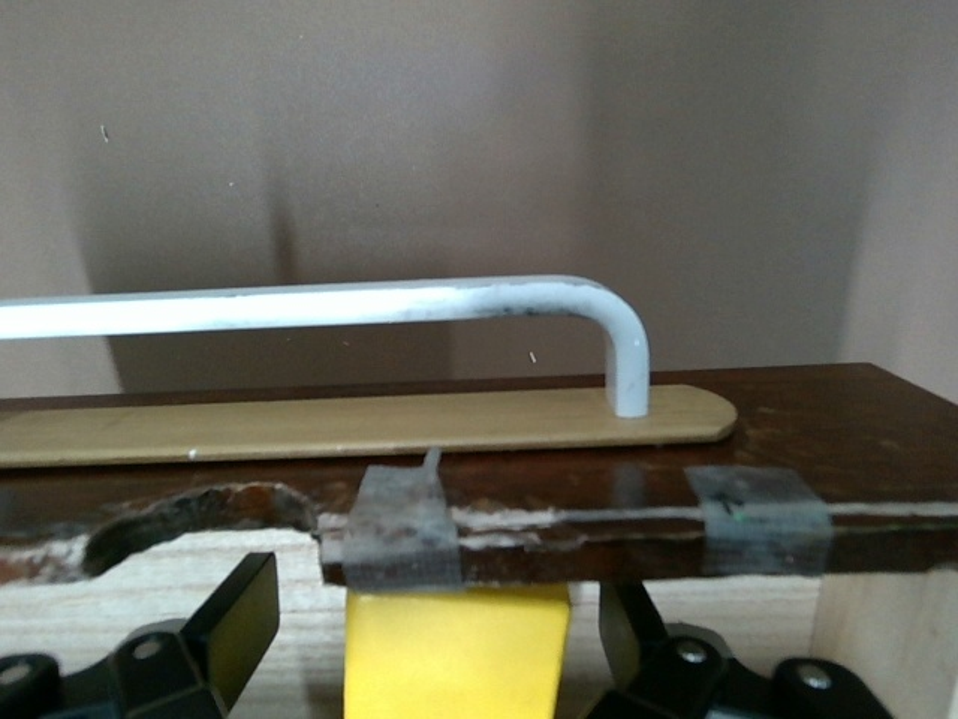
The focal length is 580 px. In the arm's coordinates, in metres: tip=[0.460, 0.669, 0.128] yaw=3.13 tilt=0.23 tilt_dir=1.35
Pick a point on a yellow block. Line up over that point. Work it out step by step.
Yellow block: pixel (476, 652)
Going straight down, the gripper lands at: (444, 572)
Error right in the picture ≈ 0.011 m
Error up in the picture ≈ 0.009 m, after correcting for the viewing angle (in raw pixels, the point is below the landing spot)
Picture right, in the arm's axes = (cos(yaw), sin(yaw)) = (cos(3.13), sin(3.13)) = (-1.000, 0.012)
Picture up, in the arm's axes = (-sin(yaw), cos(yaw)) = (-0.012, -1.000)
Move = error right × picture right + error up × picture up = 0.011 × (-1.000, 0.012) + 0.009 × (-0.012, -1.000) = (-0.011, -0.009) m
Goal = tip + move = (0.460, 0.669) + (-0.011, -0.009) = (0.449, 0.660) m
Length of the move = √((-0.011)² + (-0.009)²) = 0.014 m
Lined up already (within 0.02 m)? 0.014 < 0.02, so yes
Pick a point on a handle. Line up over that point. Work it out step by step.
Handle: pixel (416, 300)
Going straight down, the gripper lands at: (444, 572)
Error right in the picture ≈ -0.001 m
Error up in the picture ≈ 0.084 m
Picture right, in the arm's axes = (cos(yaw), sin(yaw)) = (cos(3.13), sin(3.13)) = (-1.000, 0.012)
Picture up, in the arm's axes = (-sin(yaw), cos(yaw)) = (-0.012, -1.000)
Move = error right × picture right + error up × picture up = -0.001 × (-1.000, 0.012) + 0.084 × (-0.012, -1.000) = (0.000, -0.084) m
Goal = tip + move = (0.460, 0.669) + (0.000, -0.084) = (0.460, 0.585) m
Length of the move = √(0.000² + (-0.084)²) = 0.084 m
Lined up already (within 0.02 m)? 0.084 ≥ 0.02, so no
